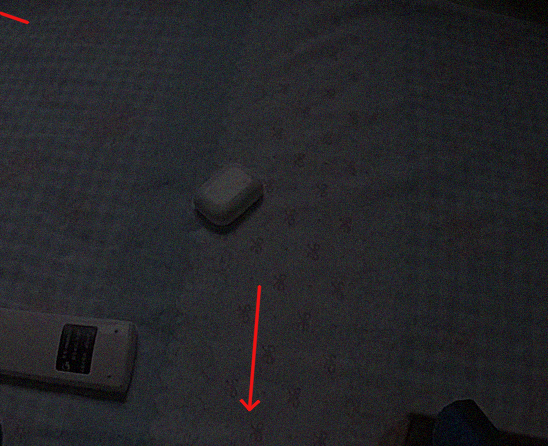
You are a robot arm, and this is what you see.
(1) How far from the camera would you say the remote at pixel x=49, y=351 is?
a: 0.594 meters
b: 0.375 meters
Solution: b
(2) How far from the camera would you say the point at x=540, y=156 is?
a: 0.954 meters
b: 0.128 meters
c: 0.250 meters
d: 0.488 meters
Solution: d
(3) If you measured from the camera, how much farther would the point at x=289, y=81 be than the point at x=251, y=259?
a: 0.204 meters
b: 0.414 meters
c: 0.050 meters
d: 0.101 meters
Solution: d
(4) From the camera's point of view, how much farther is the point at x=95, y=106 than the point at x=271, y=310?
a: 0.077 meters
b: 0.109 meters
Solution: b
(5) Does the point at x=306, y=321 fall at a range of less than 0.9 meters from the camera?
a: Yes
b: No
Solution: a
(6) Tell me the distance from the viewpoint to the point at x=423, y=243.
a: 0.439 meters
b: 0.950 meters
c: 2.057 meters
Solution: a
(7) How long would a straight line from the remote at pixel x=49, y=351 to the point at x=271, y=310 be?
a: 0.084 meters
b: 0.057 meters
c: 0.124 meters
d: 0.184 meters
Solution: d
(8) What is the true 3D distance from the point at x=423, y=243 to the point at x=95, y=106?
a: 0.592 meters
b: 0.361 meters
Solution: b
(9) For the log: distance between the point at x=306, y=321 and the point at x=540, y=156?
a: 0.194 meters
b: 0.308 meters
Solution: b
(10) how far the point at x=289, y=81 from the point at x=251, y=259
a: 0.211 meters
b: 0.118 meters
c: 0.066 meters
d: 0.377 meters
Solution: a
